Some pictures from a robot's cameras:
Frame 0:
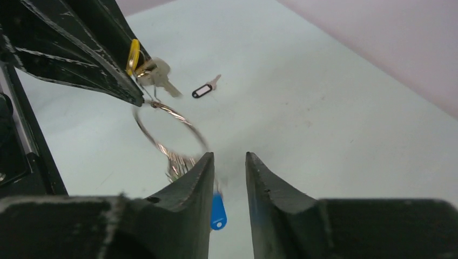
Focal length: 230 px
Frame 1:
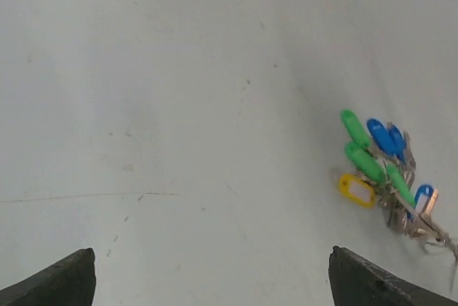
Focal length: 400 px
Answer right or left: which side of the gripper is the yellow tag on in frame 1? right
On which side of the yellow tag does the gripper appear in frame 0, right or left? right
